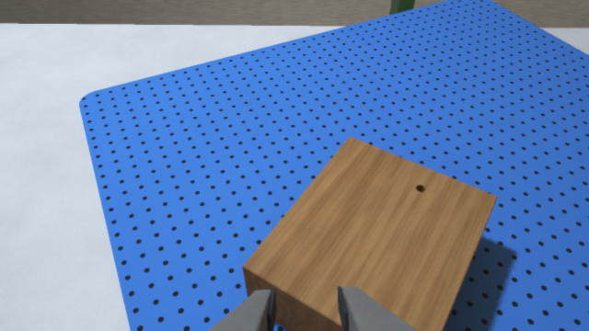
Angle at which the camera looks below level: 46 degrees
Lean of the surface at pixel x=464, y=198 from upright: 90 degrees
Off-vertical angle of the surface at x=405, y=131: 90 degrees
